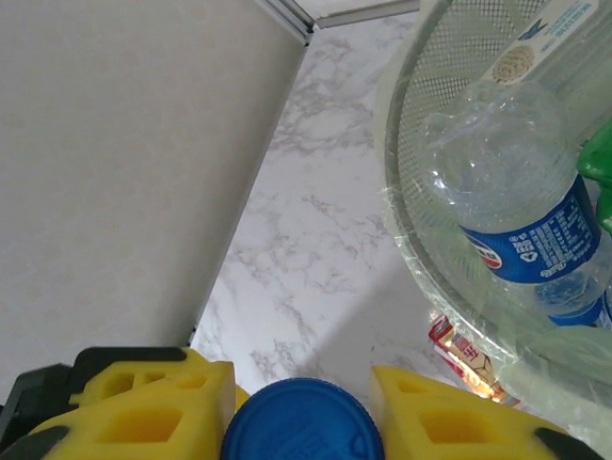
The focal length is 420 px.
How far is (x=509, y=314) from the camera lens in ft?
0.57

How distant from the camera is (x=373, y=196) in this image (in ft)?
1.95

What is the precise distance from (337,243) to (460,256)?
40.8 cm

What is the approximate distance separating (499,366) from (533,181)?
2.91 inches

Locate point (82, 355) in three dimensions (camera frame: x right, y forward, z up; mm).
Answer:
(-83, 155, -47)

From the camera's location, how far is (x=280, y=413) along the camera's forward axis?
0.07m

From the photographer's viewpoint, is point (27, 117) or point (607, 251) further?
point (27, 117)

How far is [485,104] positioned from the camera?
0.581ft

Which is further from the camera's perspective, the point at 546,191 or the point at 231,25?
the point at 231,25

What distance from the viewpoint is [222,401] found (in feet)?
0.24

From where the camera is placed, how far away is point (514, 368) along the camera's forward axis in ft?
0.51

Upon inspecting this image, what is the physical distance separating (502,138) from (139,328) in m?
0.76

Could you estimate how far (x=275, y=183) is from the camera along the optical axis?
2.464 feet

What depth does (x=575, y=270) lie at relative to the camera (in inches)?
7.76

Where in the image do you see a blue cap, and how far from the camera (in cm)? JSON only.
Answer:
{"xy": [303, 433], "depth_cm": 7.3}

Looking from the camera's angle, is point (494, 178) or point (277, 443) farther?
point (494, 178)

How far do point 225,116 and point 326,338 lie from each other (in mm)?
474

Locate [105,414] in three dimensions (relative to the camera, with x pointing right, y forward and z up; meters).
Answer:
(-0.032, 0.067, -0.030)
